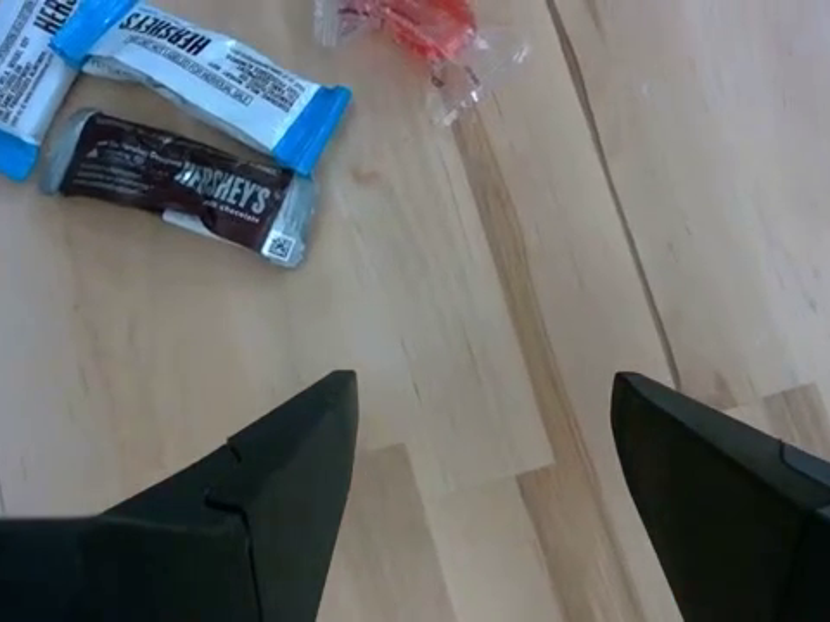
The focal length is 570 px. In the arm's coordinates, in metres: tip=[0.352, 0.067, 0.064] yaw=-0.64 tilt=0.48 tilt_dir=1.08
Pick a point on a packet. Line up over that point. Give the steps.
Packet: pixel (121, 40)
Spot straight below the gripper: (496, 391)
Gap right in the picture ≈ -0.115 m
Gap up in the picture ≈ 0.108 m
Picture right, in the arm's axes = (cos(yaw), sin(yaw)) = (cos(-0.64), sin(-0.64)) = (0.802, -0.597)
Picture up, in the arm's axes = (-sin(yaw), cos(yaw)) = (0.597, 0.802)
Move = gap right · picture right + gap up · picture up = -0.115 · (0.802, -0.597) + 0.108 · (0.597, 0.802) = (-0.028, 0.155) m
New position = tip + move = (0.352, 0.067) + (-0.028, 0.155) = (0.324, 0.222) m
Distance to move = √((-0.028)² + 0.155²) = 0.158 m
Lined up already (within 0.02 m)? 0.158 ≥ 0.02, so no
